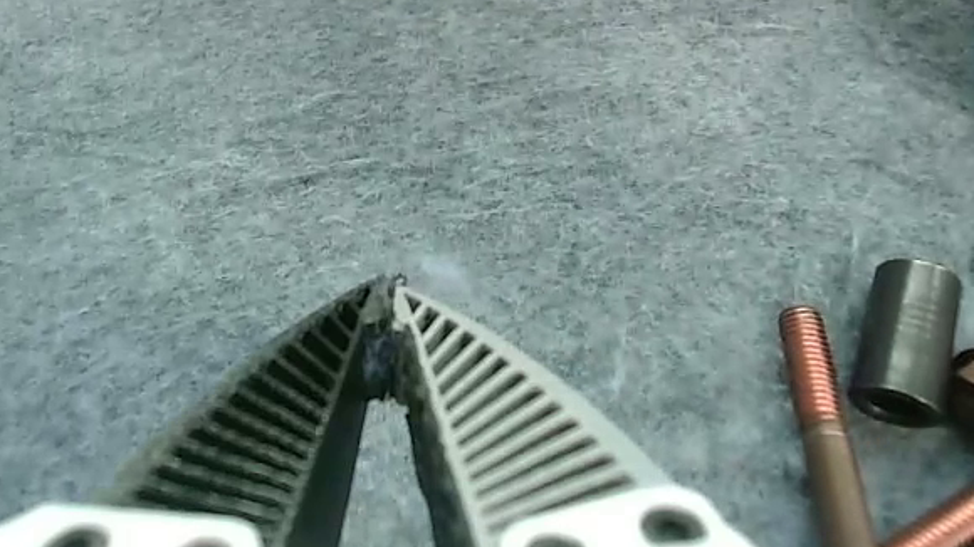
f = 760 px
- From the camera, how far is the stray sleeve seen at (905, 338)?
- ~16.4 centimetres.
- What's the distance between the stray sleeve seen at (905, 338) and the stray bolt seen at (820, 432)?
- ~2.8 centimetres.
